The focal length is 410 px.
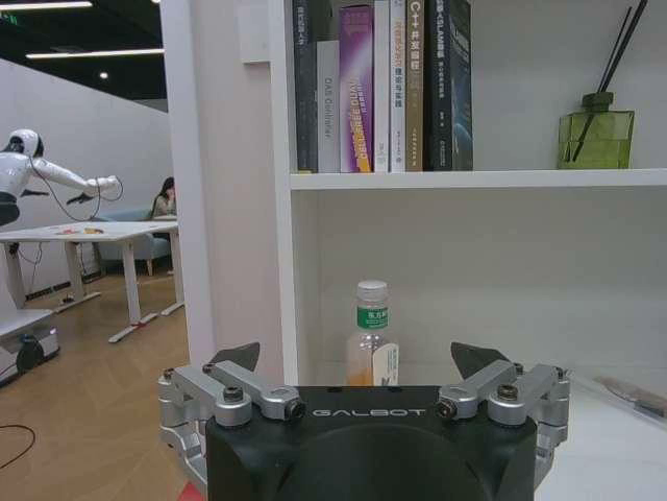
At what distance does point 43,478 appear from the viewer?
1559mm

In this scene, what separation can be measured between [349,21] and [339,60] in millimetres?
46

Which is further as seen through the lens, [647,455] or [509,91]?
[509,91]

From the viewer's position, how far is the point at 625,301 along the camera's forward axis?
2.315ft

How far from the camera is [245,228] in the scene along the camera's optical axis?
75.0cm

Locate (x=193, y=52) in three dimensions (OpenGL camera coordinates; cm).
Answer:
(-24.6, 35.1, -69.8)

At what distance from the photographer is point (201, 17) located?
27.09 inches

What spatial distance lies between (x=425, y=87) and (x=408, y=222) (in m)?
0.264

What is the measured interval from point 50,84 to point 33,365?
2.973m

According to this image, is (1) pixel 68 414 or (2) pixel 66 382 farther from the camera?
(2) pixel 66 382

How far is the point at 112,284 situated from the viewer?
4499 millimetres

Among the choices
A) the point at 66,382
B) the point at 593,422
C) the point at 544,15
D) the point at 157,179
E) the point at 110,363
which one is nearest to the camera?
the point at 593,422

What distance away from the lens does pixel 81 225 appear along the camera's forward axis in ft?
11.104

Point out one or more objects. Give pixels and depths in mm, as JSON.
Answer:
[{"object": "small bottle", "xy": [373, 344], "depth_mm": 528}]

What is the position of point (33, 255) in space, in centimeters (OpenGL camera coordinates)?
(-300.1, 1.9, -402.0)

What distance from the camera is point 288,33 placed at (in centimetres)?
46.9

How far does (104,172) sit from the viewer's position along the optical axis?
14.446 ft

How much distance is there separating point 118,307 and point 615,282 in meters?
3.844
